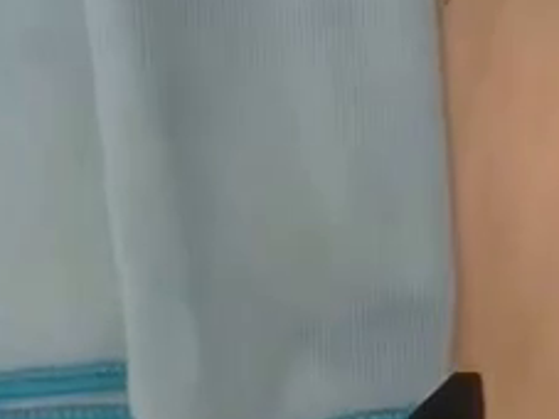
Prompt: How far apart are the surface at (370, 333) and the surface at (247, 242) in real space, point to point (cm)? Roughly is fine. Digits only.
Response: 4

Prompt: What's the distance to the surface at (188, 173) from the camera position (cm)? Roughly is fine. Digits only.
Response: 19

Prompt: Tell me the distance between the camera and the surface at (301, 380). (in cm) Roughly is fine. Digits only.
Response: 18

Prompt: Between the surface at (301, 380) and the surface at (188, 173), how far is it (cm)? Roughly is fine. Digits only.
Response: 5

